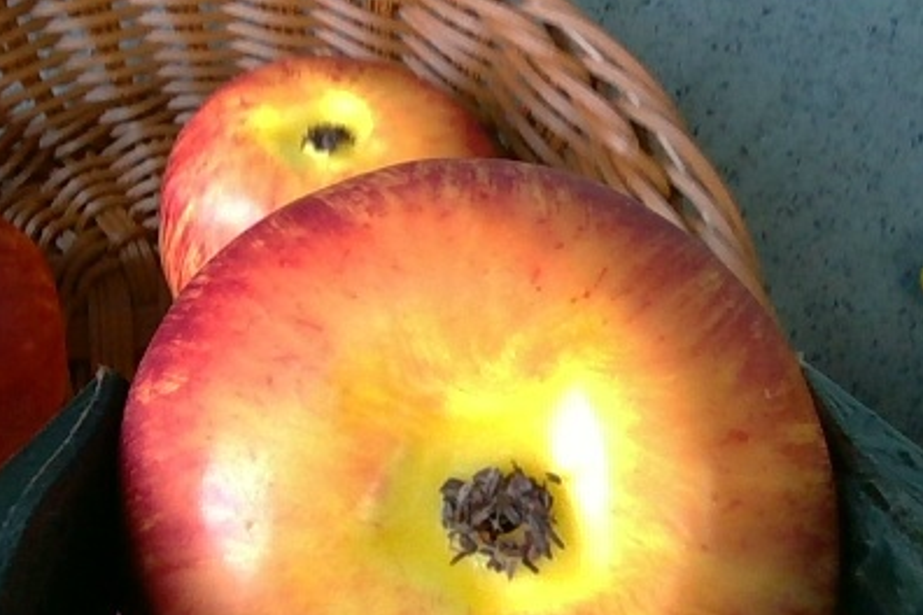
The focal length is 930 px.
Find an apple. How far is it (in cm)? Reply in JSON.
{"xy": [476, 474], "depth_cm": 7.3}
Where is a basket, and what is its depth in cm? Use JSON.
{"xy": [17, 52], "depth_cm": 22.9}
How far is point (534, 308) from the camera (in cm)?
7.6
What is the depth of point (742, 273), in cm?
16.4
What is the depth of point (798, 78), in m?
0.270
